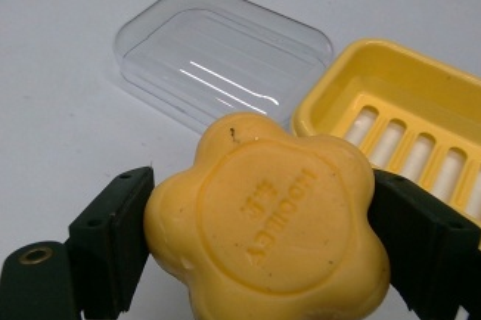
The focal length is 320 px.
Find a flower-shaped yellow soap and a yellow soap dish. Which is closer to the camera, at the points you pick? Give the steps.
Flower-shaped yellow soap: pixel (261, 236), depth: about 7.0 cm
Yellow soap dish: pixel (441, 129), depth: about 18.4 cm
Depths: 7.0 < 18.4
Answer: flower-shaped yellow soap
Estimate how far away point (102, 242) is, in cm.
6.6
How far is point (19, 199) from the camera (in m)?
0.172
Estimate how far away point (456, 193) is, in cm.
16.6
